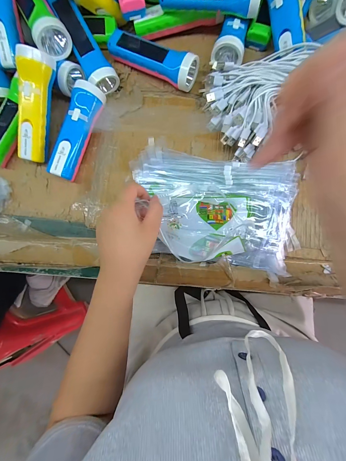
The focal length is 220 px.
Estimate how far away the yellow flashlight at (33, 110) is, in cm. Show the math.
Edges: (35, 48), (35, 162)
Physical size ~ 18.3 cm
Size in pixels = 162 - 48 = 114 px
Distance from the camera = focal length * physical size / size in pixels = 220 * 18.3 / 114 = 35.3 cm
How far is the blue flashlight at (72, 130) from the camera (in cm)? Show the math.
Edges: (92, 83), (57, 176)
Physical size ~ 17.0 cm
Size in pixels = sqrt((92 - 57)**2 + (176 - 83)**2) = 99 px
Distance from the camera = focal length * physical size / size in pixels = 220 * 17.0 / 99 = 37.8 cm
